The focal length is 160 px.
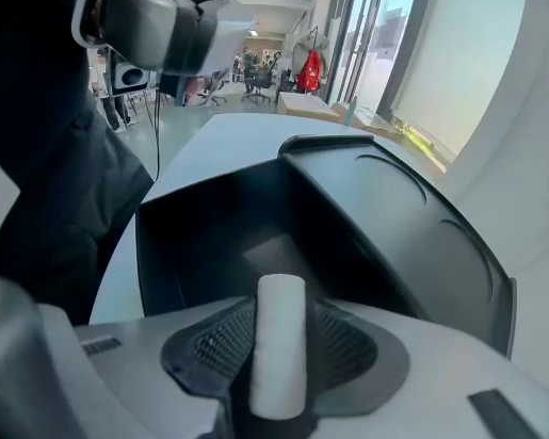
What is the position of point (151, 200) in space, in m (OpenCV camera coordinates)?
(-0.098, -0.015, 0.112)

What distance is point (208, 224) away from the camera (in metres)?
0.16

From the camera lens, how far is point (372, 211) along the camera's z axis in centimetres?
10.4

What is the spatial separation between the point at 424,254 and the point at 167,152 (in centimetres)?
188.5

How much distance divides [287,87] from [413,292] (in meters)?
3.25

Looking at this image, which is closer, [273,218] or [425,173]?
[273,218]

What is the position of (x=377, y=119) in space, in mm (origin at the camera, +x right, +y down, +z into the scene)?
(625, -618, 785)

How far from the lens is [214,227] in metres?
0.17

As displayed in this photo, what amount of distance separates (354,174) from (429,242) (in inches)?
3.29

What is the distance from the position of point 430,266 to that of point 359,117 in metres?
0.96

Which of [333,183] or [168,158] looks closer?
[333,183]

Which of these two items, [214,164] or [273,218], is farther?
[214,164]

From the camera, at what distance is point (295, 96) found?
892 millimetres

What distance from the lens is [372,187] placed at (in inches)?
4.83

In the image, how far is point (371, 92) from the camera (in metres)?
1.14

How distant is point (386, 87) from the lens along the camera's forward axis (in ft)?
2.91

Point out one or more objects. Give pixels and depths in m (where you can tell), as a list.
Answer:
- small white cylinder (280,344)
- lid (417,242): 0.088 m

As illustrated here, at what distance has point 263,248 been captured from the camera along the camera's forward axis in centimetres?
16.3
